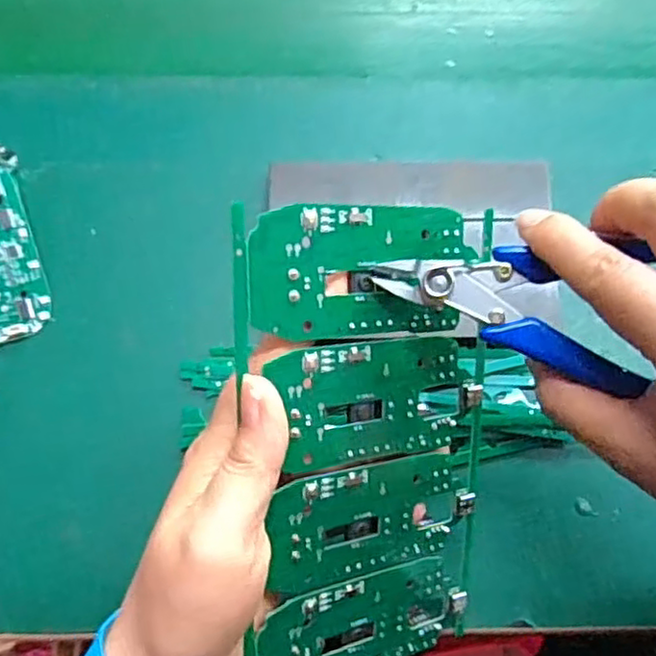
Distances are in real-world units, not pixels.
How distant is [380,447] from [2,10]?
1.172ft

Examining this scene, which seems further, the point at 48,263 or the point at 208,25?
the point at 208,25

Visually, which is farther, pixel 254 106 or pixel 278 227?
pixel 254 106

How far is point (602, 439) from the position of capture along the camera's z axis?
21.9 cm

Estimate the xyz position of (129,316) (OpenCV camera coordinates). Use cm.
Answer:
(-10.1, -0.4, 35.6)

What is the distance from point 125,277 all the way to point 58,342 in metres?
0.048

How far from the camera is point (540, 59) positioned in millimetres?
402

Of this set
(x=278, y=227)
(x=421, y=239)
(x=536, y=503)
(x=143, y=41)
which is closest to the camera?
(x=278, y=227)

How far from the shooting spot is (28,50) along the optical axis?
417mm

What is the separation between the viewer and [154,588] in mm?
211

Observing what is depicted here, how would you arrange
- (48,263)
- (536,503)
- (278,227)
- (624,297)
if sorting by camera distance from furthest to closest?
1. (48,263)
2. (536,503)
3. (278,227)
4. (624,297)

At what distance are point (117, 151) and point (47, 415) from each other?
148 millimetres

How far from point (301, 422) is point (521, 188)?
0.651 feet

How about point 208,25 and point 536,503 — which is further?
point 208,25

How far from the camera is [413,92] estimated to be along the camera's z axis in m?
0.390

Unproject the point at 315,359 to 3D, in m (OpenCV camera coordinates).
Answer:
(-0.004, 0.012, 0.237)

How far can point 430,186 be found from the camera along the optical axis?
0.367 metres

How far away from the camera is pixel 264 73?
1.314 ft

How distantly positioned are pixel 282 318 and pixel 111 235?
0.581 feet

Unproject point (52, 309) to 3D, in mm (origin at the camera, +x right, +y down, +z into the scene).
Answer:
(-141, -8, 358)

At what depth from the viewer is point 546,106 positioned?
38.8 centimetres

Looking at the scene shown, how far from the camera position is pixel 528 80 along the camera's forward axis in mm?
395

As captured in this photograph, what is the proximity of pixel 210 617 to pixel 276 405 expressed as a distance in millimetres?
69
